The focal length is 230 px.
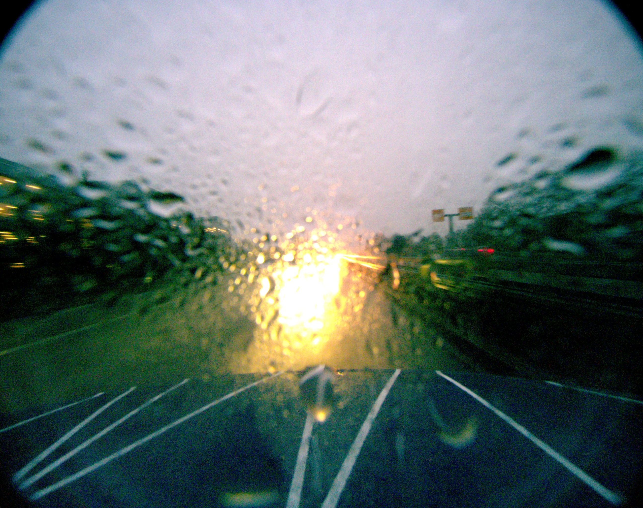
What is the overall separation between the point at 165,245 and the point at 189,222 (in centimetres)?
1086

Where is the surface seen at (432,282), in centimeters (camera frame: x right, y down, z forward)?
(325, 78, 670)

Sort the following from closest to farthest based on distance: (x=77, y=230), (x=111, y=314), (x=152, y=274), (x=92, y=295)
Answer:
1. (x=111, y=314)
2. (x=92, y=295)
3. (x=77, y=230)
4. (x=152, y=274)

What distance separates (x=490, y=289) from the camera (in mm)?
5201

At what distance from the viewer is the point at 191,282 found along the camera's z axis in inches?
641

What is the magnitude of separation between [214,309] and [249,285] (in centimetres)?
586

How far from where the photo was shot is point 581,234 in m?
25.5

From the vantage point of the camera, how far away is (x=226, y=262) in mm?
56566

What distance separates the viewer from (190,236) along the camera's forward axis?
47946 millimetres

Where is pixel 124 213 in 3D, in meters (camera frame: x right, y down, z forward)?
(-22.37, -4.89, 25.47)

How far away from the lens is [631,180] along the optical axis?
27220 millimetres

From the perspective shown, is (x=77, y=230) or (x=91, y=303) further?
(x=77, y=230)

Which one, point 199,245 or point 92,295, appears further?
point 199,245

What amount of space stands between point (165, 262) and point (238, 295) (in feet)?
98.3

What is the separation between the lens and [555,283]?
327cm

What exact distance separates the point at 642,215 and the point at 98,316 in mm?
39325

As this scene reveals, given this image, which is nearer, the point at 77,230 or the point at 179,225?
the point at 77,230

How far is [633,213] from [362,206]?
25.3 m

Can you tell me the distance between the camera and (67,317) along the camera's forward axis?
7219mm

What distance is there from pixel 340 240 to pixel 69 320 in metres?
20.6

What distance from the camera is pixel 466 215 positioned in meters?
33.5

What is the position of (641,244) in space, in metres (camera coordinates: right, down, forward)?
(29.55, -1.10, 20.94)

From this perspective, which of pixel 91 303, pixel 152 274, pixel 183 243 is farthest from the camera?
pixel 183 243
